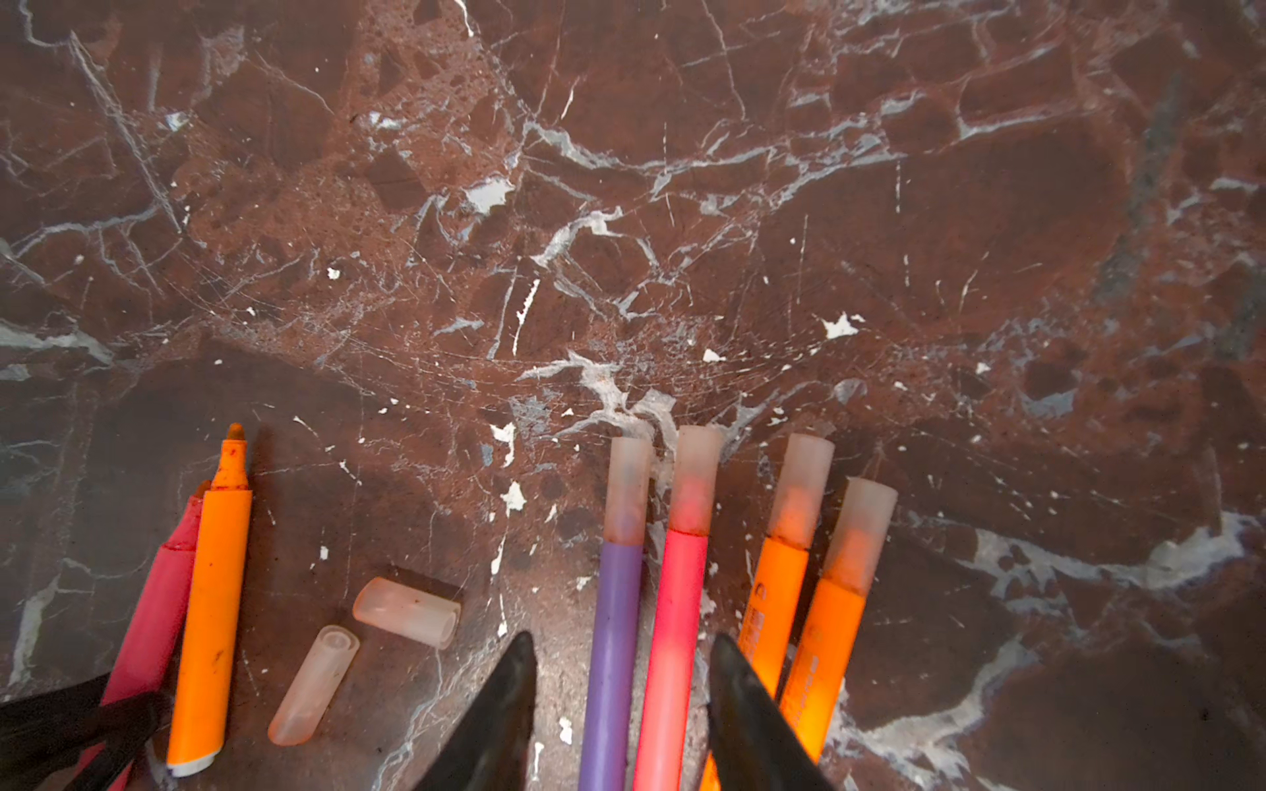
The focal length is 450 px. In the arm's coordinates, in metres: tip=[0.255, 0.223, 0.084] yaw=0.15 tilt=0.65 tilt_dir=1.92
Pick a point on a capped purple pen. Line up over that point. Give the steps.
Capped purple pen: at (614, 588)
Spot straight below the gripper: (638, 585)
Error right in the image ≈ -0.008 m
Error up in the image ≈ -0.001 m
Image right, in the arm's axes = (cos(yaw), sin(yaw)) = (cos(0.15), sin(0.15)) = (0.989, 0.149)
Image up, in the arm's axes = (-sin(yaw), cos(yaw)) = (-0.149, 0.989)
Move = error right * image right + error up * image up = -0.008 * (0.989, 0.149) + (-0.001) * (-0.149, 0.989) = (-0.008, -0.002) m
New position = tip + move = (0.255, 0.223) + (-0.008, -0.002) = (0.247, 0.221) m
Distance to move = sqrt((-0.008)^2 + (-0.002)^2) = 0.008 m
Lined up already (within 0.02 m)? 0.008 < 0.02, so yes
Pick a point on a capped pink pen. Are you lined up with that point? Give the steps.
Capped pink pen: at (674, 617)
Spot straight below the gripper: (638, 585)
Error right in the image ≈ 0.013 m
Error up in the image ≈ -0.009 m
Image right, in the arm's axes = (cos(yaw), sin(yaw)) = (cos(0.15), sin(0.15)) = (0.989, 0.149)
Image up, in the arm's axes = (-sin(yaw), cos(yaw)) = (-0.149, 0.989)
Move = error right * image right + error up * image up = 0.013 * (0.989, 0.149) + (-0.009) * (-0.149, 0.989) = (0.014, -0.007) m
New position = tip + move = (0.255, 0.223) + (0.014, -0.007) = (0.269, 0.216) m
Distance to move = sqrt(0.014^2 + (-0.007)^2) = 0.016 m
Lined up (within 0.02 m)? 0.016 < 0.02, so yes
